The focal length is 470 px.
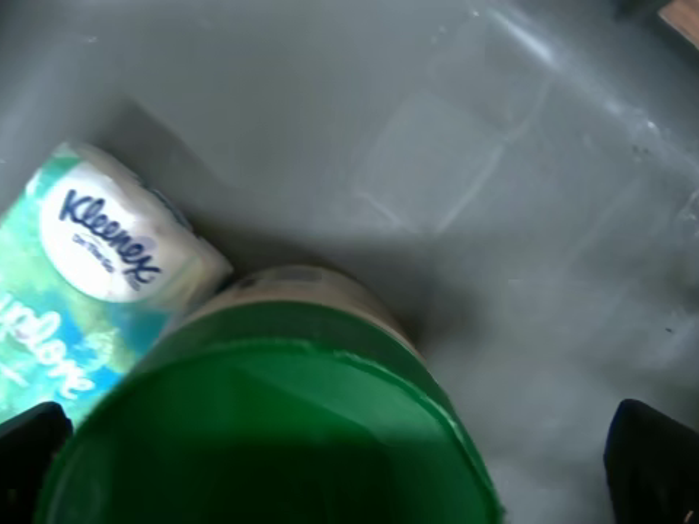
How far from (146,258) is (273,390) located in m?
0.068

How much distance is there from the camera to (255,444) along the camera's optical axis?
0.214ft

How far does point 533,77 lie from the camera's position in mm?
144

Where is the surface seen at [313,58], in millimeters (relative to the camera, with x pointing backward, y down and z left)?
(-140, -60, 11)

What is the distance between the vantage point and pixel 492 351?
152 millimetres

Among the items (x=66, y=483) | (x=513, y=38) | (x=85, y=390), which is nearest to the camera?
(x=66, y=483)

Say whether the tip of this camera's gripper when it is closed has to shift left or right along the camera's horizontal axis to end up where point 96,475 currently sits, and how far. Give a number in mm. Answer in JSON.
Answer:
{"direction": "left", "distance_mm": 28}

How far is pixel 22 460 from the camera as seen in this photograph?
7.6cm

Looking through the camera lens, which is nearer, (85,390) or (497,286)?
(85,390)

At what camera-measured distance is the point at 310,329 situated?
0.230 ft

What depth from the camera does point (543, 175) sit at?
0.147 m

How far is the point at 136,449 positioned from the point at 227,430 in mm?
12

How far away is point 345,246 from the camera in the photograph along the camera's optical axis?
146 millimetres

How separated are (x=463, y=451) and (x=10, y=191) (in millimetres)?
145

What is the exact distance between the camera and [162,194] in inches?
5.56

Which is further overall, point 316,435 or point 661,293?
point 661,293

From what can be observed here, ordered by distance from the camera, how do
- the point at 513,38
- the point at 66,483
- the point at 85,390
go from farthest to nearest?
the point at 513,38, the point at 85,390, the point at 66,483

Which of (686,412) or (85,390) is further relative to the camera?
(686,412)

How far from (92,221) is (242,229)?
0.142 ft

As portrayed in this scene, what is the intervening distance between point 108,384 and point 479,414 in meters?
0.110

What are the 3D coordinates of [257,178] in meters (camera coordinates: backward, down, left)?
(-0.143, -0.025, 0.028)

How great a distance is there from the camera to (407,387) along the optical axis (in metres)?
0.064

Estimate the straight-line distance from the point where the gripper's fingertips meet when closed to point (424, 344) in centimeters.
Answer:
6.4

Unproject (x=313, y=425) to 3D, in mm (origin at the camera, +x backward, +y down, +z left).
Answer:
(-65, 23, 5)

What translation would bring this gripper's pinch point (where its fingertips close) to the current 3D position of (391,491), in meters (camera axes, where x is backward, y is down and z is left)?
(0.029, -0.002, -0.012)

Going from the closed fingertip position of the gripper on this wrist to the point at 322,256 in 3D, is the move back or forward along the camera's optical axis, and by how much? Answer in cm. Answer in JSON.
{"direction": "forward", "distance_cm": 5.1}

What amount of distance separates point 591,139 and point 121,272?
0.139 metres
